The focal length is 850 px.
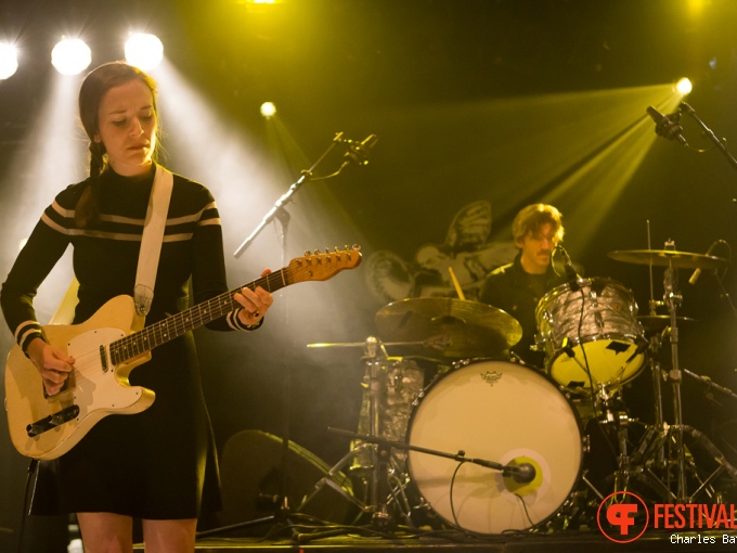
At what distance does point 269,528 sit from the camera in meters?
5.44

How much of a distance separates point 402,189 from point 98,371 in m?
4.89

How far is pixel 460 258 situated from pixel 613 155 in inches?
63.4

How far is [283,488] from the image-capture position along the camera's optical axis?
205 inches

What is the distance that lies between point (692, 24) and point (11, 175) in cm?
566

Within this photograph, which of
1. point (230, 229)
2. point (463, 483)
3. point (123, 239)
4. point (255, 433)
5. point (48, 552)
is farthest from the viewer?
point (230, 229)

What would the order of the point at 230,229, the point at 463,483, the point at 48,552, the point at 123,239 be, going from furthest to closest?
the point at 230,229 > the point at 463,483 > the point at 48,552 > the point at 123,239

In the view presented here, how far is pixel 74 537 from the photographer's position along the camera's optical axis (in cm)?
546

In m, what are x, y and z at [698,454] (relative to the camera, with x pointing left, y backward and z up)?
(-2.65, -6.76, -1.43)

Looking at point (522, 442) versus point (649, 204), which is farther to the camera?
point (649, 204)

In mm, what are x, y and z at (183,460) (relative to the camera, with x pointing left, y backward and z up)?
(560, -2578, -557)

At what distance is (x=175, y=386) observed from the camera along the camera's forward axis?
2.66 metres

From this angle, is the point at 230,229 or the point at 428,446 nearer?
the point at 428,446

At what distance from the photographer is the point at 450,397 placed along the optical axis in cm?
494

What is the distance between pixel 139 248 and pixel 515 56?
5237mm

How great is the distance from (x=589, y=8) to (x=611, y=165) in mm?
1333

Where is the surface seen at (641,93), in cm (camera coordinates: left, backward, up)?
(-234, -724, 157)

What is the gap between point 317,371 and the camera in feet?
23.1

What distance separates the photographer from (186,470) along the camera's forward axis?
2.58m

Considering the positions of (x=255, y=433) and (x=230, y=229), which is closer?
(x=255, y=433)

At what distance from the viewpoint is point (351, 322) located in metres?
7.14

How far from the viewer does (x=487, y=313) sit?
505 cm

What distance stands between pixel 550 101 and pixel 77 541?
5082mm
